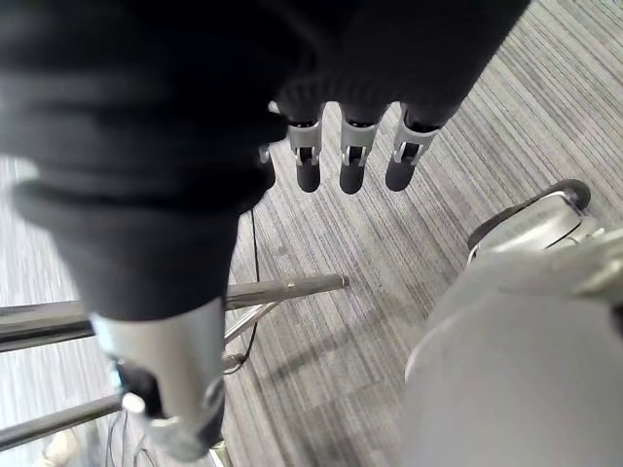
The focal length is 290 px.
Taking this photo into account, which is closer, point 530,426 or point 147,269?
point 147,269

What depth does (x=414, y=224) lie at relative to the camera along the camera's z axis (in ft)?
1.99

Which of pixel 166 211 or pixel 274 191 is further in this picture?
pixel 274 191

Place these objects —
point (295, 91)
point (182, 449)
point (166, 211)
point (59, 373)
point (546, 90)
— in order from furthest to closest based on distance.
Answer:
point (59, 373)
point (546, 90)
point (182, 449)
point (295, 91)
point (166, 211)

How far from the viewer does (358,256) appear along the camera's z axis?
66.7cm

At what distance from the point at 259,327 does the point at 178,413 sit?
0.76 m

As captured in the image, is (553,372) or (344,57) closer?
(344,57)

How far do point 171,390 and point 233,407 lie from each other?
92.0 cm

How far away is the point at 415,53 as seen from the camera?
0.07 m

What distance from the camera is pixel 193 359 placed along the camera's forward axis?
3.17 inches

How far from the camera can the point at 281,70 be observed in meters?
0.05

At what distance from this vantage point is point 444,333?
0.626ft

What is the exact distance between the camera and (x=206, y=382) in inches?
3.52

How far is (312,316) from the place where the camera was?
725mm

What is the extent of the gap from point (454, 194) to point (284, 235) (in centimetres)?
40.9

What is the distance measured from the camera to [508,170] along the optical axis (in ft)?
1.73

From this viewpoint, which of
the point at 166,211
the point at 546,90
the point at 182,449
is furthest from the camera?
the point at 546,90

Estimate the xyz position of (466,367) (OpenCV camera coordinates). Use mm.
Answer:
(88, 66, 160)

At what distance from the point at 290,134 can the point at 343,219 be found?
56.4 cm

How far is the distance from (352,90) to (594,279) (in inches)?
6.41

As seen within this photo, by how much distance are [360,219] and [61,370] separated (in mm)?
1378

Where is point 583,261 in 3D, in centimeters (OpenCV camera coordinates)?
(15.5, 0.9, 16.2)

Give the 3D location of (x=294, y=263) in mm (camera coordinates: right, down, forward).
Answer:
(-24, 47, 762)
